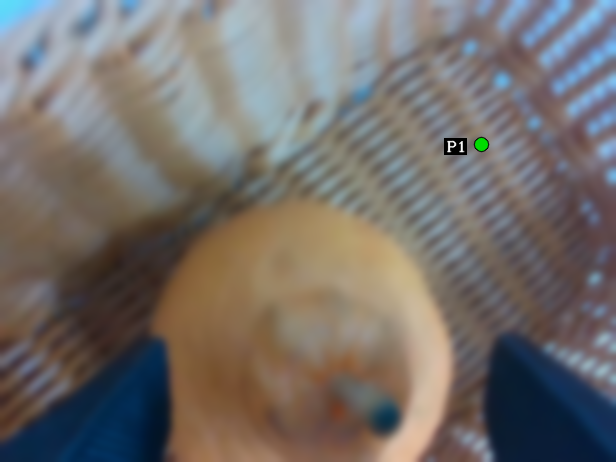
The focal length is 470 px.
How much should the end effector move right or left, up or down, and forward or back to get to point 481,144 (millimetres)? The displacement from the fingertips to point 481,144 in the end-effector frame is 71 millimetres to the right, 31 millimetres up and 106 millimetres forward.
